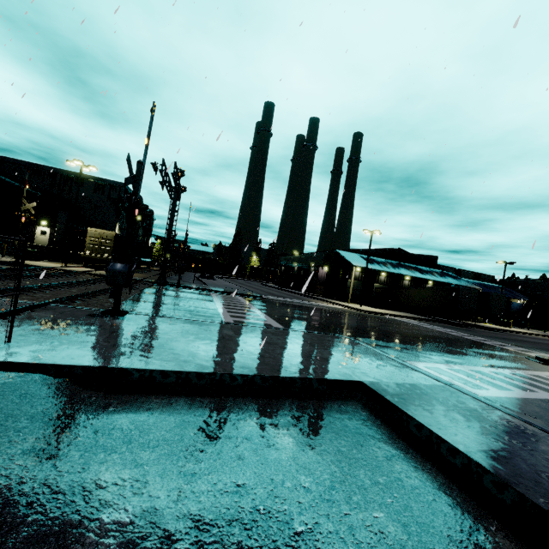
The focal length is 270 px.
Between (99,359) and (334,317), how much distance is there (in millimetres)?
17314

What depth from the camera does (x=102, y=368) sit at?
15.8 ft

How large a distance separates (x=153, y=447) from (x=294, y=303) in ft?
81.2

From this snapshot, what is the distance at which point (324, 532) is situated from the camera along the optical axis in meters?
2.79

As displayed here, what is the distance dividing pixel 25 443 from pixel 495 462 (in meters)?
5.85

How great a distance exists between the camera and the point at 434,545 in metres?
2.84

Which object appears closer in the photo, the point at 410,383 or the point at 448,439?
the point at 448,439

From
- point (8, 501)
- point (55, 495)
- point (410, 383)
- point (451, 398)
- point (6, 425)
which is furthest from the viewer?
point (410, 383)

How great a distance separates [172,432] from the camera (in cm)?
402

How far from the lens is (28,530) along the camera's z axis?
2.21 metres

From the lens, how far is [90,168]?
26.7m

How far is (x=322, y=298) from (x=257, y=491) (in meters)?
37.2

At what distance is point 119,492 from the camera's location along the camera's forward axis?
2.82 meters

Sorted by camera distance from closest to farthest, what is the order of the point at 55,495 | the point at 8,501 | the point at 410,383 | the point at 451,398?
1. the point at 8,501
2. the point at 55,495
3. the point at 451,398
4. the point at 410,383

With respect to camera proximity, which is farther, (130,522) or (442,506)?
(442,506)

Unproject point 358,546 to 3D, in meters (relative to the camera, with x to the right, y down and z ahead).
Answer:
(0.83, 2.67, 2.69)

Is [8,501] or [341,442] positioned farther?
[341,442]

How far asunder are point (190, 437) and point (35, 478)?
1771 millimetres

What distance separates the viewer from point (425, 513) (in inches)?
128

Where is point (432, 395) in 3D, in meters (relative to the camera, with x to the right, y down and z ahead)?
(3.48, 2.65, 6.04)

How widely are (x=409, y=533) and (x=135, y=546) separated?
8.97 ft

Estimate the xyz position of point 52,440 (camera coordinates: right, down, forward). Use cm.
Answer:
(-260, 195, 322)

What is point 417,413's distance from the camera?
4.95m
